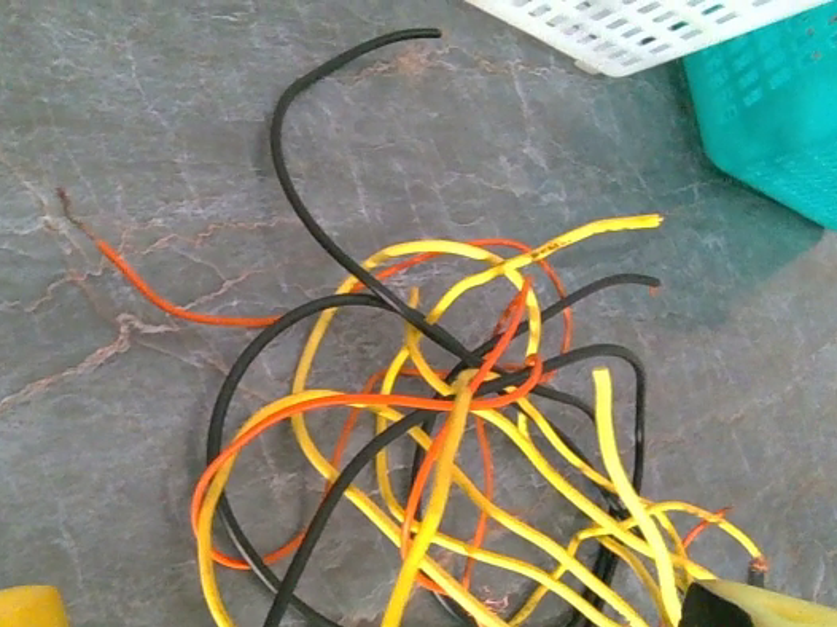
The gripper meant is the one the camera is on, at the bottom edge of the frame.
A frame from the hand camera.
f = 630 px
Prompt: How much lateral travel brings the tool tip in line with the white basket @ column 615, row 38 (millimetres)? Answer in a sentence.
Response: Lining my fingers up with the white basket @ column 615, row 38 takes a sideways move of 104 millimetres to the right.

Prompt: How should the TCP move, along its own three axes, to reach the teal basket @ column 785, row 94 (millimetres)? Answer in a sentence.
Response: The TCP reaches the teal basket @ column 785, row 94 after a tool-frame translation of 196 millimetres to the right, 67 millimetres up and 259 millimetres forward.

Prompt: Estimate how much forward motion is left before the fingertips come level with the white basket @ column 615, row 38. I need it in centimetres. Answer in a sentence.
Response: Ignoring sideways offset, the white basket @ column 615, row 38 is ahead of the fingertips along the gripper's pointing direction by 23.6 centimetres.

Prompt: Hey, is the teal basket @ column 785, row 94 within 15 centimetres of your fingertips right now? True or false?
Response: False.

